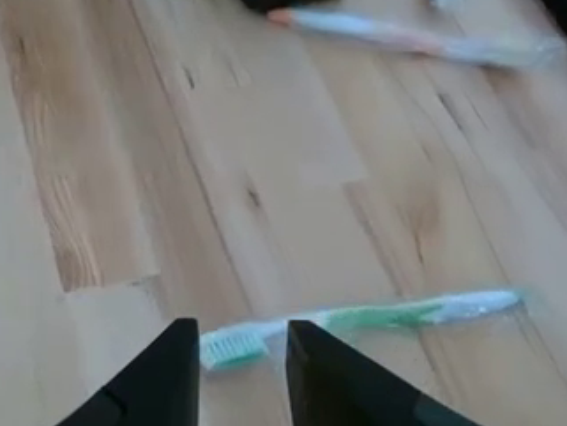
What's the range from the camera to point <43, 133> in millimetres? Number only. 261
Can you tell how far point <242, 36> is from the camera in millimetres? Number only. 345
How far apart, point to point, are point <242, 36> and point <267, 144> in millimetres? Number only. 78
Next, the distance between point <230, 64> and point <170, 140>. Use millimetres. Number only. 69
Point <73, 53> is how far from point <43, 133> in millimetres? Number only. 55
